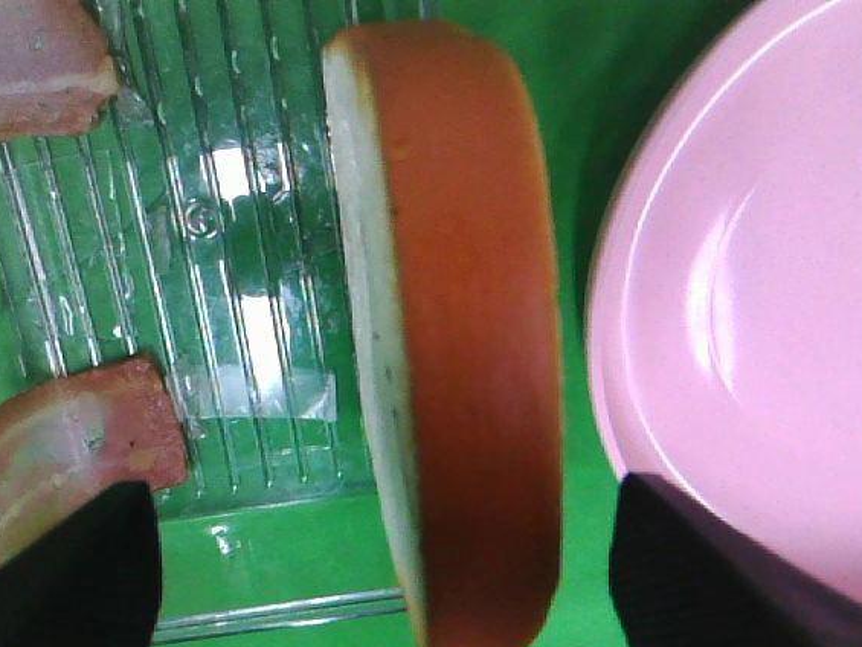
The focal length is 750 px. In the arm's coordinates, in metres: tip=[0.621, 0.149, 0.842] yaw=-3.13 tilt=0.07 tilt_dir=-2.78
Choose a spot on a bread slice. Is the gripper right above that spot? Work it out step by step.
Bread slice: at (441, 179)
Going straight down, the gripper lands at: (355, 320)
Gap right in the image ≈ 0.004 m
Gap up in the image ≈ 0.059 m
Image right, in the arm's axes = (cos(yaw), sin(yaw)) = (cos(-3.13), sin(-3.13)) = (-1.000, -0.012)
Image up, in the arm's axes = (-sin(yaw), cos(yaw)) = (0.012, -1.000)
Move = gap right × image right + gap up × image up = 0.004 × (-1.000, -0.012) + 0.059 × (0.012, -1.000) = (-0.003, -0.059) m
Target = tip + move = (0.621, 0.149) + (-0.003, -0.059) = (0.618, 0.090) m
Distance to move = √((-0.003)² + (-0.059)²) = 0.059 m
Lined up (within 0.02 m)? 0.059 ≥ 0.02, so no
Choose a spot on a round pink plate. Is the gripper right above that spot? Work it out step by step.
Round pink plate: at (733, 304)
Going straight down, the gripper lands at: (355, 320)
Gap right in the image ≈ 0.111 m
Gap up in the image ≈ 0.007 m
Image right, in the arm's axes = (cos(yaw), sin(yaw)) = (cos(-3.13), sin(-3.13)) = (-1.000, -0.012)
Image up, in the arm's axes = (-sin(yaw), cos(yaw)) = (0.012, -1.000)
Move = gap right × image right + gap up × image up = 0.111 × (-1.000, -0.012) + 0.007 × (0.012, -1.000) = (-0.111, -0.008) m
Target = tip + move = (0.621, 0.149) + (-0.111, -0.008) = (0.510, 0.141) m
Distance to move = √((-0.111)² + (-0.008)²) = 0.111 m
Lined up (within 0.02 m)? 0.111 ≥ 0.02, so no
